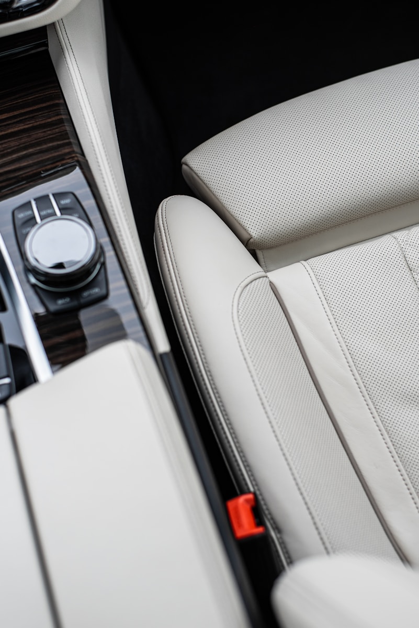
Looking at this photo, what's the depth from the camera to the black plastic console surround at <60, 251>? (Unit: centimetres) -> Approximately 51.1 centimetres.
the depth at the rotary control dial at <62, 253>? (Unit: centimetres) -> The depth is 51.0 centimetres.
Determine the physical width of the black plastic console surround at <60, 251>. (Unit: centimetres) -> Best guess: 5.3 centimetres.
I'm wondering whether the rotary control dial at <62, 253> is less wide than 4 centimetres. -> no
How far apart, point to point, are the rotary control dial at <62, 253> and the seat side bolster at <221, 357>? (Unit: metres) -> Just about 0.145 metres.
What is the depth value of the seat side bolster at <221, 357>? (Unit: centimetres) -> I'd say 56.5 centimetres.
